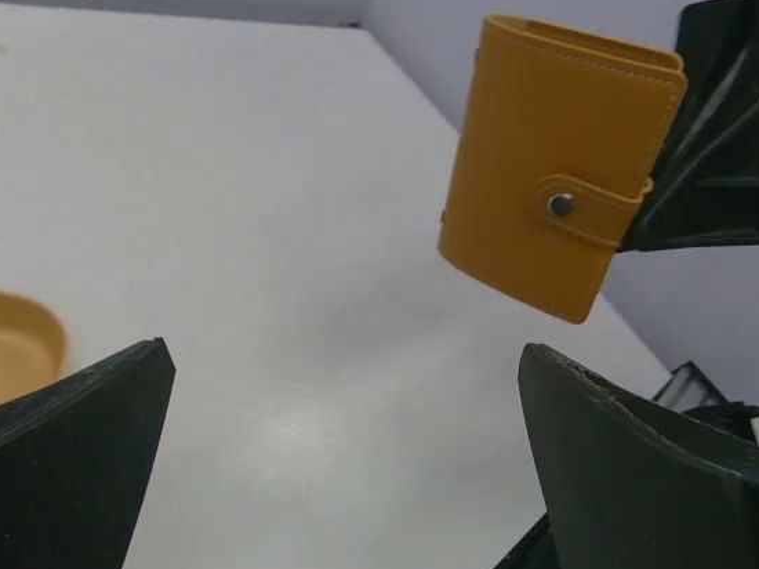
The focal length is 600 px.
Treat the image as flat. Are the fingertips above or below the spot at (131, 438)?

above

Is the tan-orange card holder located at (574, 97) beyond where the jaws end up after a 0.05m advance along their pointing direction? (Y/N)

Y

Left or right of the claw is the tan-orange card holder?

right

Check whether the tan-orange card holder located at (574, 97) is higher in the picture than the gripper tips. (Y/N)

Y

